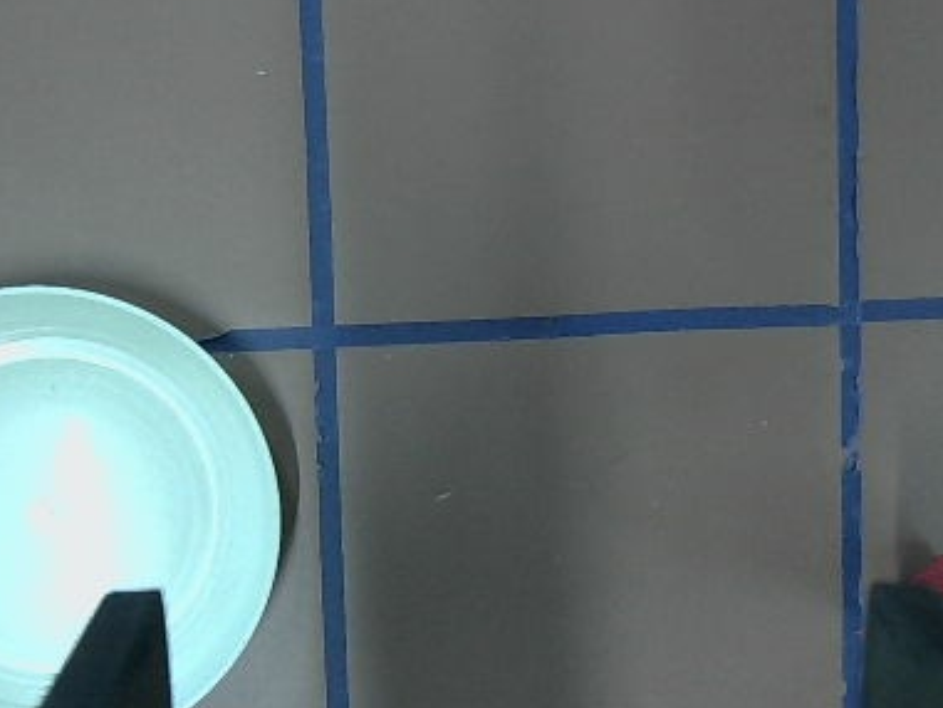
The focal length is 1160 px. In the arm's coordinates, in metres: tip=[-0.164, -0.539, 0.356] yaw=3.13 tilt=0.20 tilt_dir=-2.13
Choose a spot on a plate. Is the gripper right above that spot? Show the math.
Plate: at (33, 449)
Spot straight below the gripper: (395, 391)
Offset right in the image ≈ -0.157 m
Offset up in the image ≈ -0.021 m
Image right, in the arm's axes = (cos(yaw), sin(yaw)) = (cos(3.13), sin(3.13)) = (-1.000, 0.012)
Image up, in the arm's axes = (-sin(yaw), cos(yaw)) = (-0.012, -1.000)
Move = offset right · image right + offset up · image up = -0.157 · (-1.000, 0.012) + (-0.021) · (-0.012, -1.000) = (0.157, 0.019) m
Target = tip + move = (-0.164, -0.539) + (0.157, 0.019) = (-0.007, -0.520) m
Distance to move = √(0.157² + 0.019²) = 0.158 m
Lined up (within 0.02 m)? 0.158 ≥ 0.02, so no
